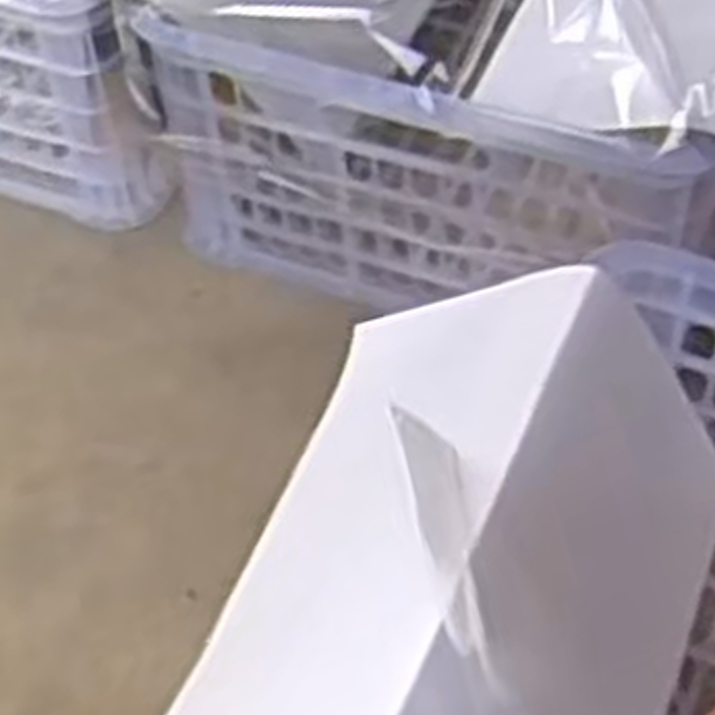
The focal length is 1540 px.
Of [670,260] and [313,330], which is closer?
[670,260]

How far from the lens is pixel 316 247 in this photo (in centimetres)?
86.0

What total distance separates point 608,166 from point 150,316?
30.0 cm

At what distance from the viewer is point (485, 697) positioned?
21.24 inches

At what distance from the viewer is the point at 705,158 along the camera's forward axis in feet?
2.214

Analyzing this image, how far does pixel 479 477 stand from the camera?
0.574m

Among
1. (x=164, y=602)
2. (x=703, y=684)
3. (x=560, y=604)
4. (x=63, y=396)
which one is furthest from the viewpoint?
(x=63, y=396)

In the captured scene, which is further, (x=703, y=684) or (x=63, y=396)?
(x=63, y=396)

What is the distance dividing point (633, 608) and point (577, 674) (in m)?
0.064

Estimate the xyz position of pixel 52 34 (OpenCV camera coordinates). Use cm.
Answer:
(-16.1, -17.1, 80.2)

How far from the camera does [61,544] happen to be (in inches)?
31.27

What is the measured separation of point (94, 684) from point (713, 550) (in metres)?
0.301

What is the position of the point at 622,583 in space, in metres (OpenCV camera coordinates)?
(0.109, 0.093, 0.646)

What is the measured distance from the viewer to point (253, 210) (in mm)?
851

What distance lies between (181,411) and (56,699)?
6.83 inches

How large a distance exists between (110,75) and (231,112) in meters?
0.078

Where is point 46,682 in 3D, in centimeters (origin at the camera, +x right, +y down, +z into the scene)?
(-15.1, 15.8, 74.7)

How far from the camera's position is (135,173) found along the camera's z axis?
2.882 feet

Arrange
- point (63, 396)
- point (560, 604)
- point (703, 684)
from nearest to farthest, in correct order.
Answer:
point (560, 604)
point (703, 684)
point (63, 396)

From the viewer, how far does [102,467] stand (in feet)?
2.694

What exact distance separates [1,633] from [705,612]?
340 mm

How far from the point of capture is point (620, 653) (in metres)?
0.636
